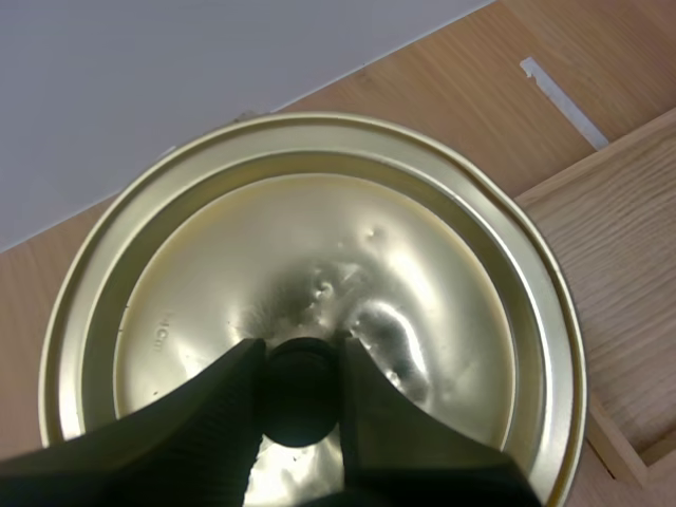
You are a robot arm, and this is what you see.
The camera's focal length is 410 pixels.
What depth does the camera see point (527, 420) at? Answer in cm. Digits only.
13.0
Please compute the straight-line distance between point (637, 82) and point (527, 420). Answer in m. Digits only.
0.289
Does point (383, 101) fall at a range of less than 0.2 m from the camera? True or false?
False
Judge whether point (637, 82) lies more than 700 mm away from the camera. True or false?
False
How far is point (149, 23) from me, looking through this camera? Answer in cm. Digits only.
19.5
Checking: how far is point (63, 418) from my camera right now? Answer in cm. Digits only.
13.0
